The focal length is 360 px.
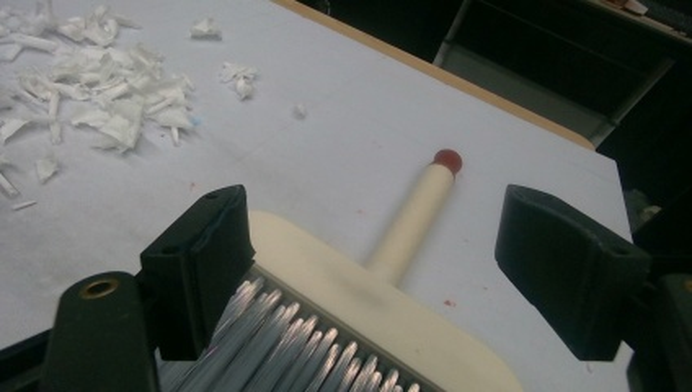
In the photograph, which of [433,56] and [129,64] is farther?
[433,56]

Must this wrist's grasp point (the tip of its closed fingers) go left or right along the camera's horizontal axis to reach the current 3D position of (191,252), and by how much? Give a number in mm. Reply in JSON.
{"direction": "left", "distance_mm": 38}

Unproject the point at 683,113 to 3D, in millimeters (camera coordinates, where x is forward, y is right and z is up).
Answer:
(1277, 1221, 297)

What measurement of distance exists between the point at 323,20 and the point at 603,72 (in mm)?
1320

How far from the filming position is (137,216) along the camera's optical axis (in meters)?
0.18

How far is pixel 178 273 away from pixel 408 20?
174.9 cm

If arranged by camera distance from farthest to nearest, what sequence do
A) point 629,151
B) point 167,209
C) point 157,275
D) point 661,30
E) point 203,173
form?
point 629,151 > point 661,30 > point 203,173 > point 167,209 > point 157,275

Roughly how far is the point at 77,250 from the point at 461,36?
164.2 centimetres

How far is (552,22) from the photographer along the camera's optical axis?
52.07 inches

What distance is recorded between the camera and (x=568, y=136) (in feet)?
1.48

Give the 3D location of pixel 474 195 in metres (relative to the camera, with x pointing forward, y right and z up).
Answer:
(0.276, 0.100, 0.000)

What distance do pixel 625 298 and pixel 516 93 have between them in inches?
66.27

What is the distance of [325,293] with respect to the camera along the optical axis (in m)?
0.16

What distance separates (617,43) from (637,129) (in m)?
0.35

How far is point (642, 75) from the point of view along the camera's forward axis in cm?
128.5

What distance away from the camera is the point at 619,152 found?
4.724ft

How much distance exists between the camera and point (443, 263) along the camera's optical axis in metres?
0.22

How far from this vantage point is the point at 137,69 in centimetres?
26.8

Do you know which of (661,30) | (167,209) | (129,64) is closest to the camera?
(167,209)

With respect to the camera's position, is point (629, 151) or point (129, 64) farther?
point (629, 151)

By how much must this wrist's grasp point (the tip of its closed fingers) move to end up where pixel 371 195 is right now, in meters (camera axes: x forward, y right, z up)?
(0.130, 0.009, 0.007)

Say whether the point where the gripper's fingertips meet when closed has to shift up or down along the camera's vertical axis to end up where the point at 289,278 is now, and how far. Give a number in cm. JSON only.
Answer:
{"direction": "down", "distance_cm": 3.2}

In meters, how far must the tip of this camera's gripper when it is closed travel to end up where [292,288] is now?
0.07

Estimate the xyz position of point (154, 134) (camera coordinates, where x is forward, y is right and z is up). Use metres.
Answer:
(0.227, -0.123, 0.039)

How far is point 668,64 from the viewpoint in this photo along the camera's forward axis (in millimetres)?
1229

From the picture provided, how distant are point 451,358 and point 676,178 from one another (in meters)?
1.74
